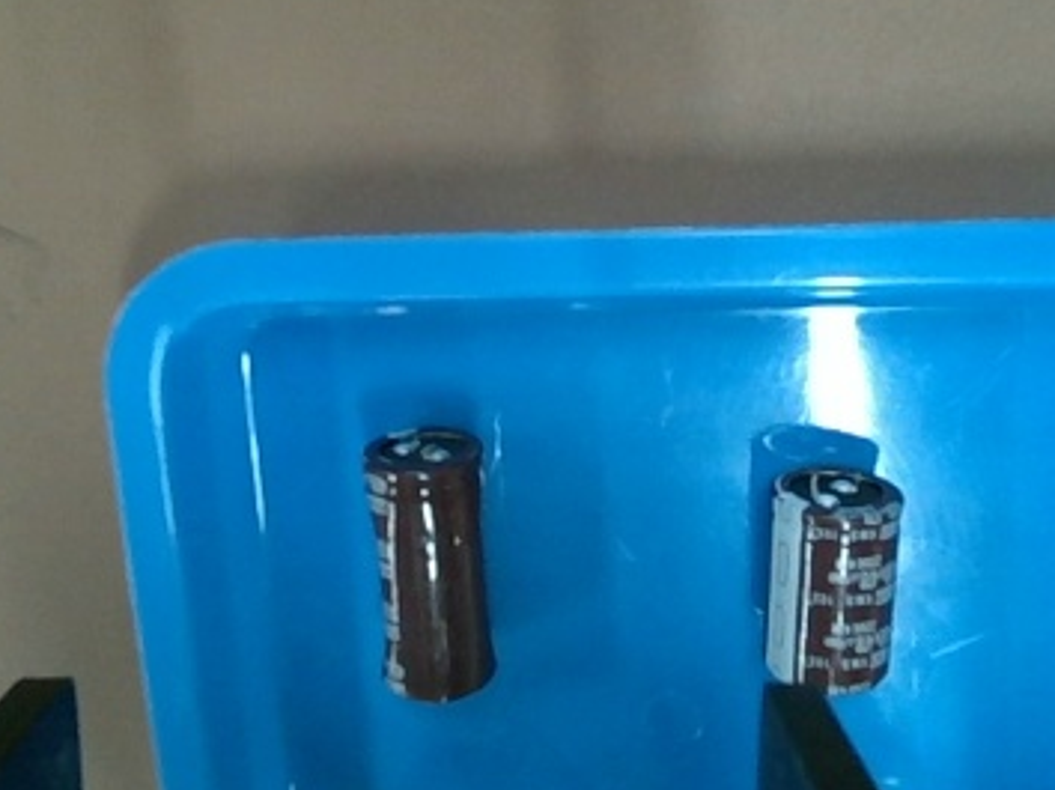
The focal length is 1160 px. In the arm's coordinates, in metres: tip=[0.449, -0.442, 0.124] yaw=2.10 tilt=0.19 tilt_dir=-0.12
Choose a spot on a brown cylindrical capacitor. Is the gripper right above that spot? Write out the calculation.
Brown cylindrical capacitor: pixel (418, 472)
Going straight down, the gripper lands at: (510, 431)
Offset right in the picture ≈ -0.019 m
Offset up in the picture ≈ -0.001 m
Picture right, in the arm's axes = (cos(yaw), sin(yaw)) = (cos(2.10), sin(2.10)) = (-0.505, 0.863)
Picture up, in the arm's axes = (-sin(yaw), cos(yaw)) = (-0.863, -0.505)
Move = offset right * picture right + offset up * picture up = -0.019 * (-0.505, 0.863) + (-0.001) * (-0.863, -0.505) = (0.010, -0.016) m
New position = tip + move = (0.449, -0.442) + (0.010, -0.016) = (0.459, -0.458) m
Distance to move = sqrt(0.010^2 + (-0.016)^2) = 0.019 m
Lined up (within 0.02 m)? 0.019 < 0.02, so yes
